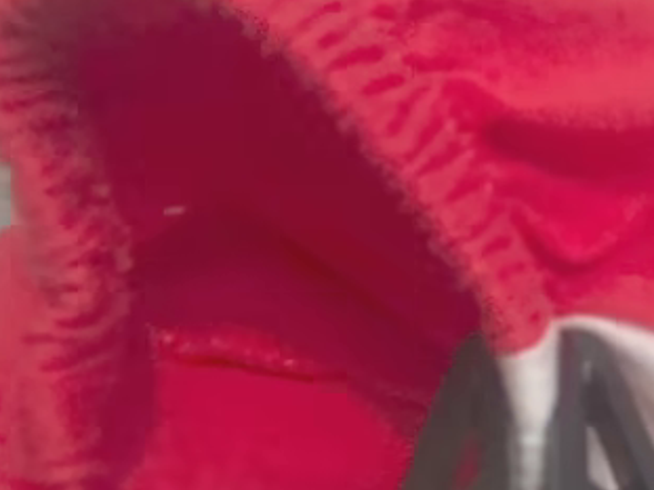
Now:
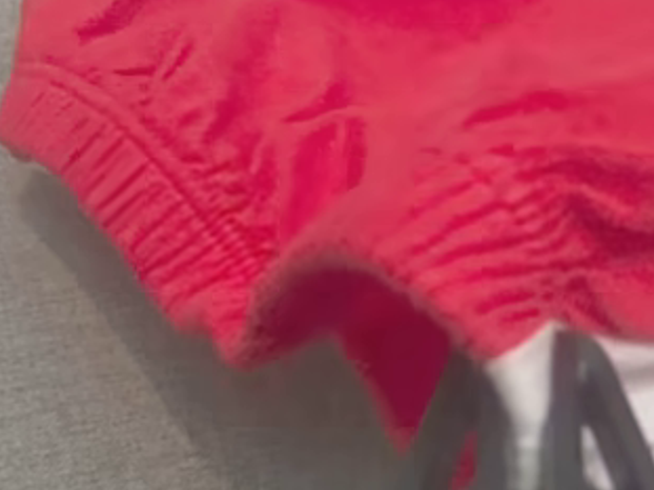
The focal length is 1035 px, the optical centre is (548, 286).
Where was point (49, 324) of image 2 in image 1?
out of view
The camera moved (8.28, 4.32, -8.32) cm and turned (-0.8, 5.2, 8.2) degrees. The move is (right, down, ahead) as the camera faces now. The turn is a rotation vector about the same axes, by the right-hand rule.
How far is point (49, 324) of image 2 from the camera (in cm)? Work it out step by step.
Same point in image 1: out of view, so can't triangulate
Estimated depth ≈ 20.9 cm
